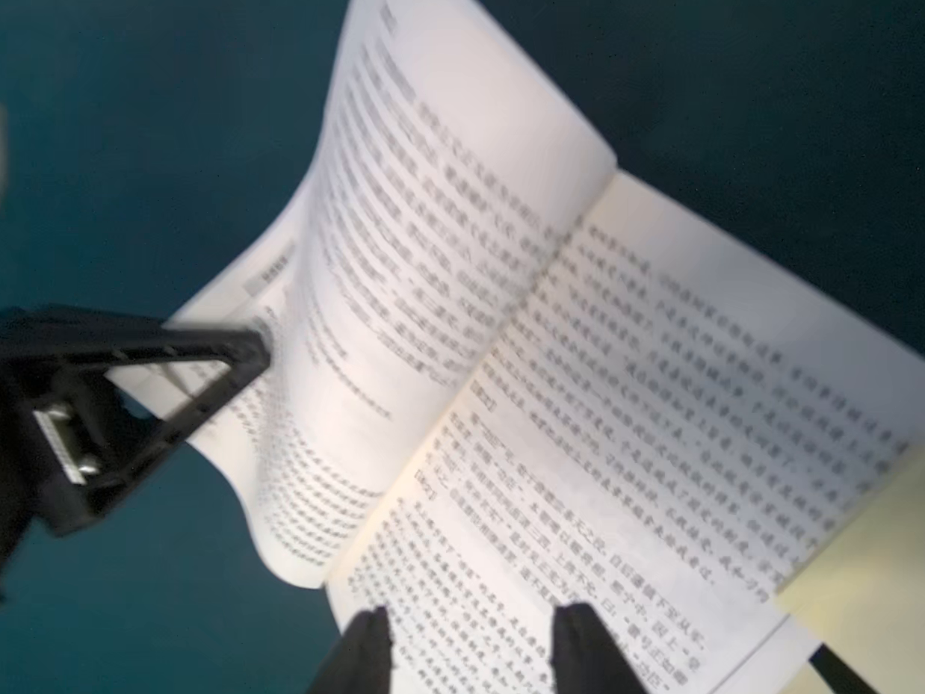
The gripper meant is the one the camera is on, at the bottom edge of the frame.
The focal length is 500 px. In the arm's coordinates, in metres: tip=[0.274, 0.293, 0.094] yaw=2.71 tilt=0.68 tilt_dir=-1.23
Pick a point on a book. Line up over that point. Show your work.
Book: at (562, 406)
Spot straight below the gripper: (584, 533)
Offset right in the picture: about -0.006 m
Offset up in the picture: about 0.039 m
Picture right, in the arm's axes = (cos(yaw), sin(yaw)) = (cos(2.71), sin(2.71)) = (-0.908, 0.418)
Picture up, in the arm's axes = (-sin(yaw), cos(yaw)) = (-0.418, -0.908)
Move = offset right * picture right + offset up * picture up = -0.006 * (-0.908, 0.418) + 0.039 * (-0.418, -0.908) = (-0.011, -0.038) m
Target = tip + move = (0.274, 0.293) + (-0.011, -0.038) = (0.263, 0.255) m
Distance to move = sqrt((-0.011)^2 + (-0.038)^2) = 0.040 m
Lined up before moving (within 0.02 m)? 0.040 >= 0.02, so no
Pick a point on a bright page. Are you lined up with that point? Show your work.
Bright page: at (682, 414)
Spot straight below the gripper: (584, 533)
Offset right in the picture: about 0.030 m
Offset up in the picture: about 0.038 m
Picture right, in the arm's axes = (cos(yaw), sin(yaw)) = (cos(2.71), sin(2.71)) = (-0.908, 0.418)
Picture up, in the arm's axes = (-sin(yaw), cos(yaw)) = (-0.418, -0.908)
Move = offset right * picture right + offset up * picture up = 0.030 * (-0.908, 0.418) + 0.038 * (-0.418, -0.908) = (-0.043, -0.022) m
Target = tip + move = (0.274, 0.293) + (-0.043, -0.022) = (0.231, 0.271) m
Distance to move = sqrt((-0.043)^2 + (-0.022)^2) = 0.048 m
Lined up (within 0.02 m)? 0.048 >= 0.02, so no
